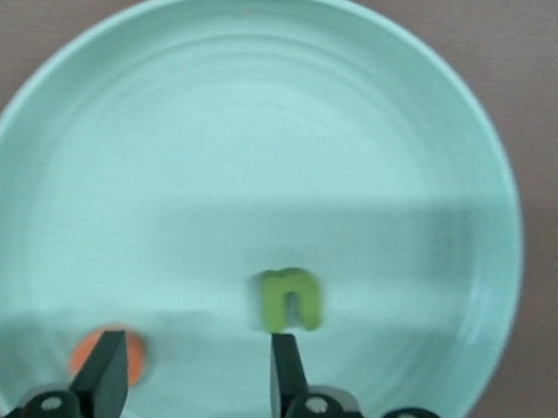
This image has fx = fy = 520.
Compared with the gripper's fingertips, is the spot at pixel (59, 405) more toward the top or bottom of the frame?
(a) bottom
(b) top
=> (a) bottom
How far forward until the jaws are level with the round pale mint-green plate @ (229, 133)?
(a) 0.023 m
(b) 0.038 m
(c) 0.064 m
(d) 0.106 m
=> (b) 0.038 m
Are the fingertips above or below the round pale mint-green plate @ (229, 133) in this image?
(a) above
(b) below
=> (b) below
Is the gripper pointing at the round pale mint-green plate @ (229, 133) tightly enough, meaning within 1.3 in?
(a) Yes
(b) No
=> (b) No
